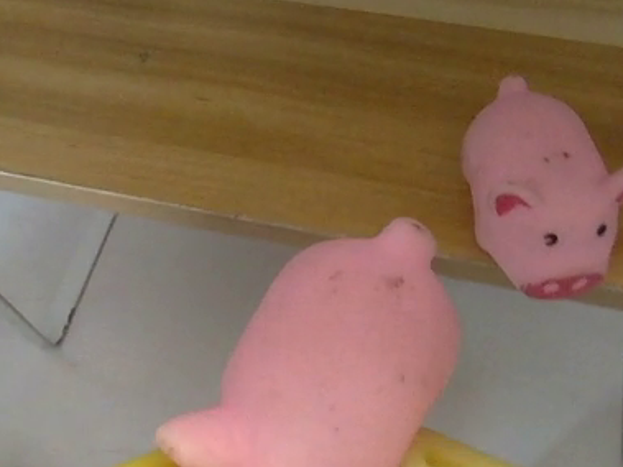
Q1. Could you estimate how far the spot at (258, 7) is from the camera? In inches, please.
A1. 7.9 in

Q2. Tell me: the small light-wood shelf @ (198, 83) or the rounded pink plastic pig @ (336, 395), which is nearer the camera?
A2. the rounded pink plastic pig

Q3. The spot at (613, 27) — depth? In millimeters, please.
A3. 190 mm

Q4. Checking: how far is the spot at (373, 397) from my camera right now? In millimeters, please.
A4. 77 mm

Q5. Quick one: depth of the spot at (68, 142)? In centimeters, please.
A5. 17.9 cm

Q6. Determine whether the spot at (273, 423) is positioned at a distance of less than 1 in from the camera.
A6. no

